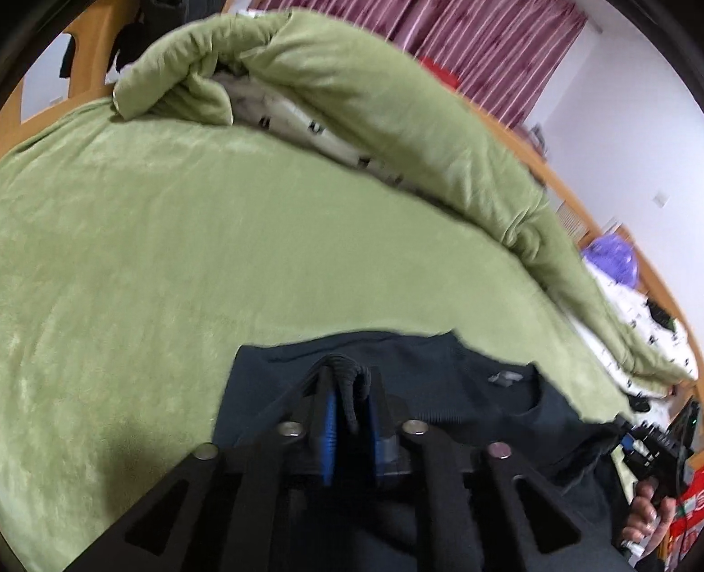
(1) Please verify whether the lens is less than 12 cm from the green bed cover @ <174, 243>. (Y/N)
Solution: N
(2) depth check: point <525, 102> beyond the dark navy sweater @ <445, 378>? (Y/N)
Solution: Y
(3) Work out which of point <539, 384> and point <378, 212> is closer to the camera.
Solution: point <539, 384>
(4) Depth to point <332, 243>, please. (in cm) Leave out the unit.
Solution: 30.1
